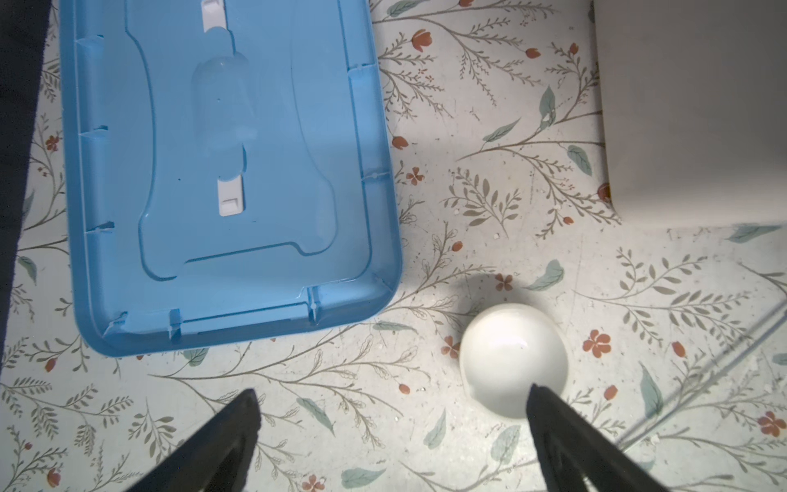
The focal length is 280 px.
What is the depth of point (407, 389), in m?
0.190
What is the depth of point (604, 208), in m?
0.185
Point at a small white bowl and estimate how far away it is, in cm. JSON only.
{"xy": [512, 354], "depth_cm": 17.9}
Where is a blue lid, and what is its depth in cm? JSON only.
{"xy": [233, 219], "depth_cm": 20.7}
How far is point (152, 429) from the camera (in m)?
0.208
